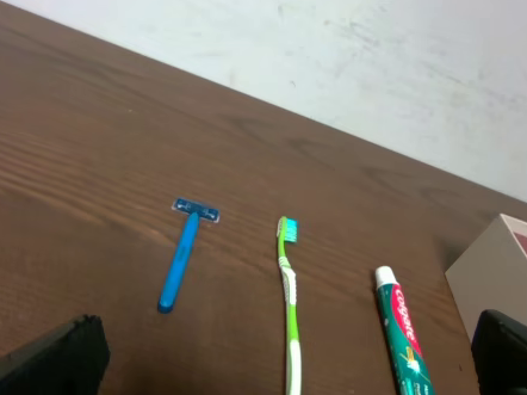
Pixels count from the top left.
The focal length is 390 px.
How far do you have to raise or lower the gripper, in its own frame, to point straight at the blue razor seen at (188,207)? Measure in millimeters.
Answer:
Down 95 mm.
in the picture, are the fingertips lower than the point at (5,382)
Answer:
No.
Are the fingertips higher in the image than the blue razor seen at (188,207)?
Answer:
No.
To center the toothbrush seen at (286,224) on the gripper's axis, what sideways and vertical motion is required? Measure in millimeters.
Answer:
Right 6 mm / down 120 mm.
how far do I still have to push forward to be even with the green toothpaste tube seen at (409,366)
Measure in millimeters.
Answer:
134 mm.
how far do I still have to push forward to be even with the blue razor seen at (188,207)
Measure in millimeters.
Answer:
246 mm.
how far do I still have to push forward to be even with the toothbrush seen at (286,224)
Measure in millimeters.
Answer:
255 mm.
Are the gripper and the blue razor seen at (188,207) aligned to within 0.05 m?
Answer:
No.
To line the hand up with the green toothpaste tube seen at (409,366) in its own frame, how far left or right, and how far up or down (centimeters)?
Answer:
Right 9.8 cm / down 17.3 cm.
